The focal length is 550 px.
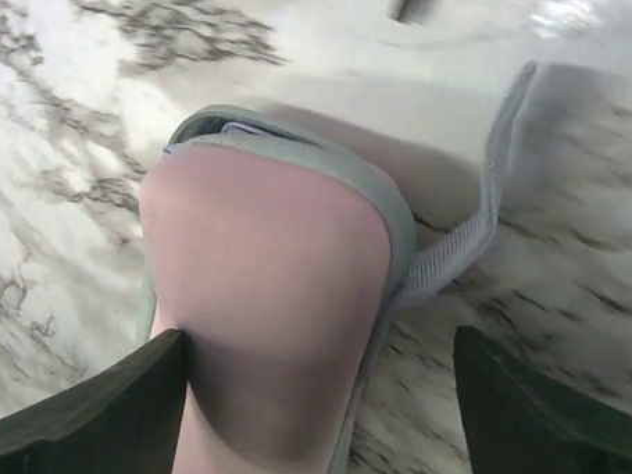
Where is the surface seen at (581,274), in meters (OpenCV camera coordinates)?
(0.064, 0.009, 0.128)

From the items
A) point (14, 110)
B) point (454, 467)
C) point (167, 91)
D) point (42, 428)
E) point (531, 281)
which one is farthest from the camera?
point (14, 110)

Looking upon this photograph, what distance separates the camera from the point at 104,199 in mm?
234

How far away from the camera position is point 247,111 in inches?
6.76

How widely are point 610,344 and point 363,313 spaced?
6.2 centimetres

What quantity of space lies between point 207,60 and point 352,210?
8.5 centimetres

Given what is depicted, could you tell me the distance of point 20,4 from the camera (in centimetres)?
22.8

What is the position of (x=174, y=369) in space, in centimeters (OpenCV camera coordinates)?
(-3.3, 3.1, 12.9)

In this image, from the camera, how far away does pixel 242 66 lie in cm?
17.1

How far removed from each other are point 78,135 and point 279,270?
14.5 cm

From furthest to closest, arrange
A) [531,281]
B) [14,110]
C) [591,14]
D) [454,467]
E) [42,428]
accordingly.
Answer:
[14,110] → [454,467] → [531,281] → [591,14] → [42,428]

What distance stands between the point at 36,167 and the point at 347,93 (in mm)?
173

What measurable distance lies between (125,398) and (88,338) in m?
0.196

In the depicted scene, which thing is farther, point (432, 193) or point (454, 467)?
point (454, 467)

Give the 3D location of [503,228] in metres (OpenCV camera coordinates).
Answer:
(0.048, -0.002, 0.137)

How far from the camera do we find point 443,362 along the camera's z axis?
159 millimetres

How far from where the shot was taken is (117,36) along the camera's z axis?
200 mm

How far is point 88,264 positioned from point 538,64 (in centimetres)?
21.2

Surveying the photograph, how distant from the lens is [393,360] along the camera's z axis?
169 mm

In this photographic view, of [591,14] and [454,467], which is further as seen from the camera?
[454,467]

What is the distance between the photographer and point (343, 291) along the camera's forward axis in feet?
0.410

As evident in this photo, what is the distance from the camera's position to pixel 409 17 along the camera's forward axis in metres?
0.136

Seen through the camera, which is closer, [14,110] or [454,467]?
[454,467]
